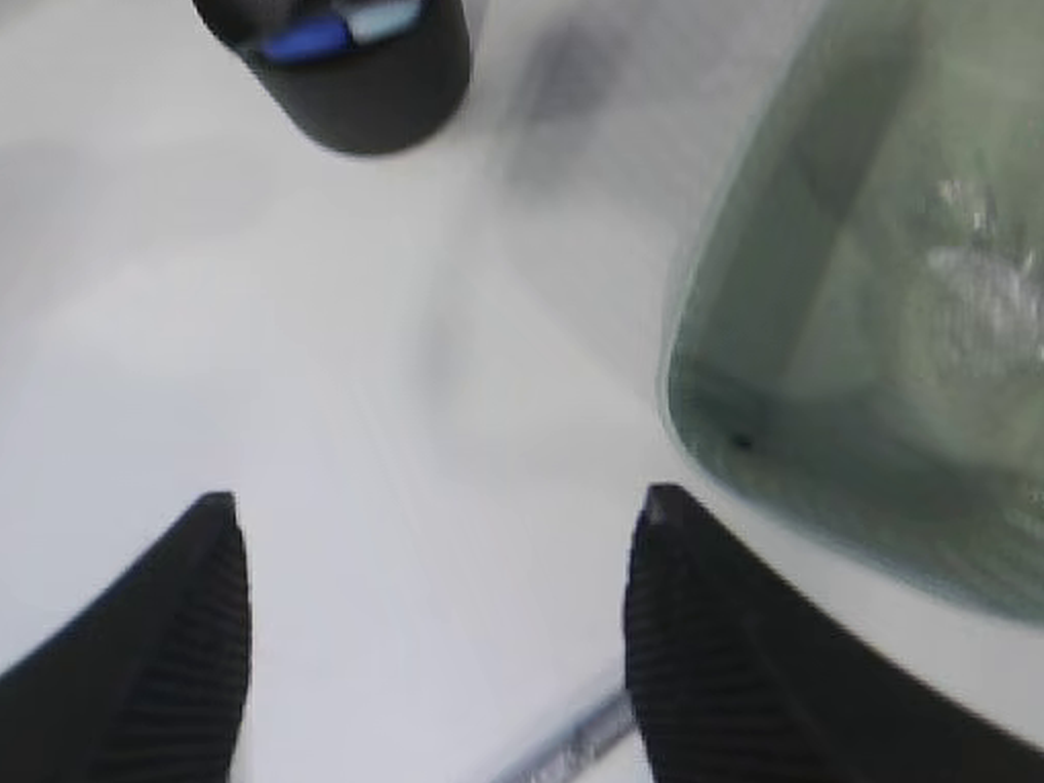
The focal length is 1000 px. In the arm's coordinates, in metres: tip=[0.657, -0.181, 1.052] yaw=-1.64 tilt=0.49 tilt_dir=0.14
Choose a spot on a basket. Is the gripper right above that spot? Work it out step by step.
Basket: pixel (1012, 488)
Going straight down, the gripper lands at: (495, 403)
Error right in the picture ~ 0.176 m
Error up in the picture ~ -0.029 m
Picture right, in the arm's axes = (cos(yaw), sin(yaw)) = (cos(-1.64), sin(-1.64)) = (-0.069, -0.998)
Picture up, in the arm's axes = (-sin(yaw), cos(yaw)) = (0.998, -0.069)
Move = error right * picture right + error up * picture up = 0.176 * (-0.069, -0.998) + (-0.029) * (0.998, -0.069) = (-0.041, -0.174) m
Target = tip + move = (0.657, -0.181) + (-0.041, -0.174) = (0.616, -0.355) m
Length of the move = sqrt((-0.041)**2 + (-0.174)**2) = 0.179 m
Lined up (within 0.02 m)? 0.179 >= 0.02, so no
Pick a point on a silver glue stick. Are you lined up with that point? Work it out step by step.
Silver glue stick: pixel (540, 775)
Going straight down, the gripper lands at: (495, 403)
Error right in the picture ~ 0.014 m
Error up in the picture ~ -0.127 m
Picture right, in the arm's axes = (cos(yaw), sin(yaw)) = (cos(-1.64), sin(-1.64)) = (-0.069, -0.998)
Picture up, in the arm's axes = (-sin(yaw), cos(yaw)) = (0.998, -0.069)
Move = error right * picture right + error up * picture up = 0.014 * (-0.069, -0.998) + (-0.127) * (0.998, -0.069) = (-0.128, -0.005) m
Target = tip + move = (0.657, -0.181) + (-0.128, -0.005) = (0.529, -0.186) m
Length of the move = sqrt((-0.128)**2 + (-0.005)**2) = 0.128 m
Lined up (within 0.02 m)? 0.128 >= 0.02, so no
